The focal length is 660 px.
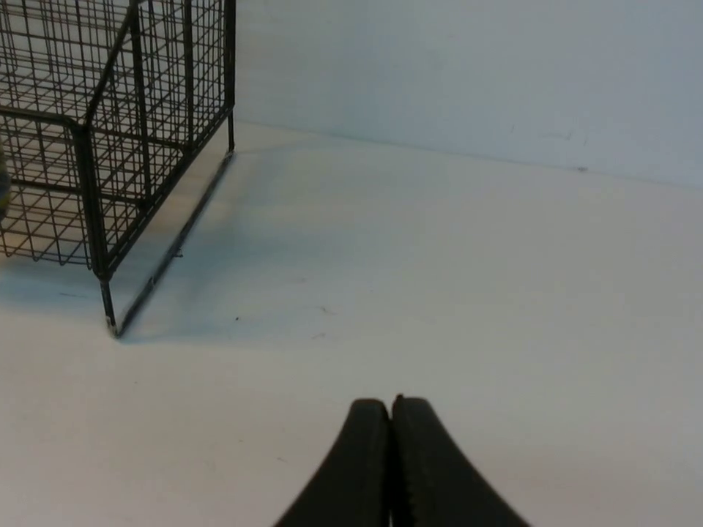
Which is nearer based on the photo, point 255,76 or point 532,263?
point 532,263

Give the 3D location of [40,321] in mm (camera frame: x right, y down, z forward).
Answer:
(-161, 30, 350)

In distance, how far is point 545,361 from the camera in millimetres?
370

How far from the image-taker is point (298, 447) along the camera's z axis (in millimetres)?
302

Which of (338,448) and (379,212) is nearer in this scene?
(338,448)

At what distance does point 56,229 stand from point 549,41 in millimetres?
373

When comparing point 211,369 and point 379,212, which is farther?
point 379,212

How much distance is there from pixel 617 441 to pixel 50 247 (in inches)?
12.86

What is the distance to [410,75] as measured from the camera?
0.54m

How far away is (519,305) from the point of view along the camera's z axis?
41.0 cm

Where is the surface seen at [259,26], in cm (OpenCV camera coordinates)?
(-7.2, -18.6, 52.8)

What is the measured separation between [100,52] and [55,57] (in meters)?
0.04

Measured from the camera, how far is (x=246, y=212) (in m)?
0.46

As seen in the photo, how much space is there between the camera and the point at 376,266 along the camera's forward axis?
1.399ft

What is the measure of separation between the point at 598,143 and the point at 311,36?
9.88 inches

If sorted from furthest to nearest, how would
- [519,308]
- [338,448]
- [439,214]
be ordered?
[439,214]
[519,308]
[338,448]

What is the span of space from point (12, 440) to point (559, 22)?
0.45 metres

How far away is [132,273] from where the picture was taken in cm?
39.1

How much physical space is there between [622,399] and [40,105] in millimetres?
473

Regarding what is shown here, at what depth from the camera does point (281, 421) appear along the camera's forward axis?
313 mm

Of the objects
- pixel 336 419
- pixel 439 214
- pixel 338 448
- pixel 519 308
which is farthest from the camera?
pixel 439 214

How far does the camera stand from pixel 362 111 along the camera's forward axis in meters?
0.56

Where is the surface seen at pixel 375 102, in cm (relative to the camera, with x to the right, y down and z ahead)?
(2.0, -13.4, 55.4)
